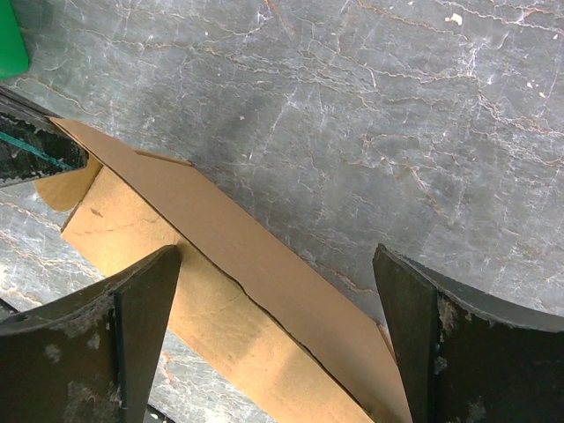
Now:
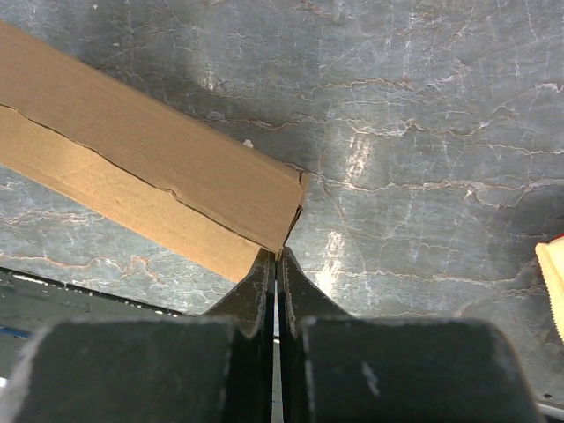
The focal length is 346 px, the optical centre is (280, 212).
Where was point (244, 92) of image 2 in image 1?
[343, 247]
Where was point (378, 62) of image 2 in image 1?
[472, 273]
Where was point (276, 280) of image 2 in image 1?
on the gripper
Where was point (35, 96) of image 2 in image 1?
[193, 220]
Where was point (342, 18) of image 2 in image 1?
[456, 225]
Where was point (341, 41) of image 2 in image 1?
[447, 243]
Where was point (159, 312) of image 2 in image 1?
[155, 416]
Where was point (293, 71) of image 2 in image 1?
[395, 249]
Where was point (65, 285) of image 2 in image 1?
hidden
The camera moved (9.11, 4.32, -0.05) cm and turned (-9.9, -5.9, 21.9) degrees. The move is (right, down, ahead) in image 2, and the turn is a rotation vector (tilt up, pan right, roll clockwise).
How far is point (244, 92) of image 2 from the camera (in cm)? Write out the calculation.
In image 1: (343, 247)
Lens distortion: small
Corrected for the turn = (343, 247) rotated by (9.9, 5.9, -21.9) degrees = (378, 155)
Disparity in x = 378 - 244 = 134 px
Pixels from centre = 378 - 280 = 98 px
Depth = (focal length * move right - pixels from centre * move ahead) / disparity = (346 * 9.11 - 98 * (-0.05)) / 134 = (3152.06 - (-4.9)) / 134 = 3156.96 / 134 = 23.6 cm
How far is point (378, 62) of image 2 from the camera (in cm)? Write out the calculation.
In image 1: (472, 273)
Lens distortion: small
Corrected for the turn = (472, 273) rotated by (9.9, 5.9, -21.9) degrees = (520, 128)
Disparity in x = 520 - 378 = 142 px
Pixels from centre = 520 - 280 = 240 px
Depth = (focal length * move right - pixels from centre * move ahead) / disparity = (346 * 9.11 - 240 * (-0.05)) / 142 = (3152.06 - (-12)) / 142 = 3164.06 / 142 = 22.3 cm
